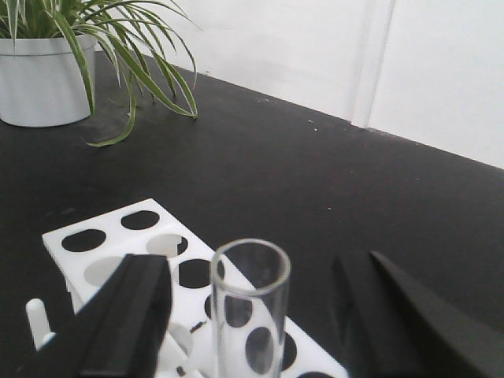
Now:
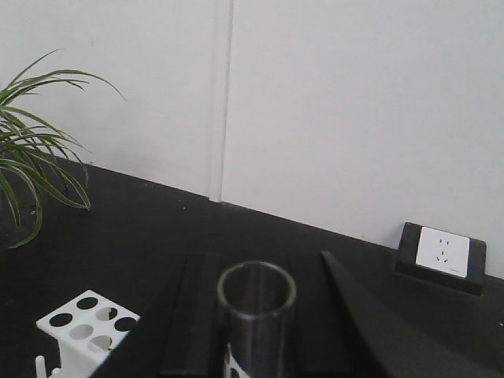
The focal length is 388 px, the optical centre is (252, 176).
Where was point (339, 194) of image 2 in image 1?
out of view
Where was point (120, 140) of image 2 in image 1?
[241, 41]
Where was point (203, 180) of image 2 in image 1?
[345, 97]
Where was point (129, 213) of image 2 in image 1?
[242, 127]
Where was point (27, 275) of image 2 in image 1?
[100, 179]
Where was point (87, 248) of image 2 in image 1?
[182, 159]
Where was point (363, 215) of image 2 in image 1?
out of view
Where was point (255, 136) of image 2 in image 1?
[442, 23]
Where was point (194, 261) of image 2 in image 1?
on the gripper
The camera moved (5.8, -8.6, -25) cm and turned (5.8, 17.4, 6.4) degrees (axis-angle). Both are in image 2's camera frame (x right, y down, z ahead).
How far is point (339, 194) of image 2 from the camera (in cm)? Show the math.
In image 1: out of view, so can't triangulate
Depth: about 84.3 cm
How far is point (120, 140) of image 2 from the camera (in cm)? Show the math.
In image 1: (241, 41)
Lens distortion: small
Corrected for the turn = (241, 41) rotated by (-5.8, -17.4, -6.4) degrees = (107, 86)
Parallax in y = 86 - 140 = -54 px
Pixels from centre = 86 - 176 = -90 px
Depth = (focal length * move down - pixels from centre * move ahead) / parallax = (388 * (-8.6) - (-90) * (-25)) / (-54) = (-3336.8 - 2250) / (-54) = -5586.8 / (-54) = 103.5 cm
